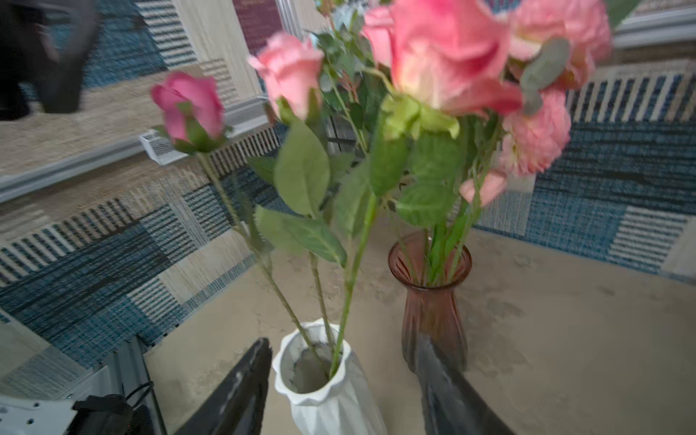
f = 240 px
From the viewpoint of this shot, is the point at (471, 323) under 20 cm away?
Nope.

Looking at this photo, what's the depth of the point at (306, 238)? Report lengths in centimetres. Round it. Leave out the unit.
20

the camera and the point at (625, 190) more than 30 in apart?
Nope.

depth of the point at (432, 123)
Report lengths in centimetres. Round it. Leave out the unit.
13

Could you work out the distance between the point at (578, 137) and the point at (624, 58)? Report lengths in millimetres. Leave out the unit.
118

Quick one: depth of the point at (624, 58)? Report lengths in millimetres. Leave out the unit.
363

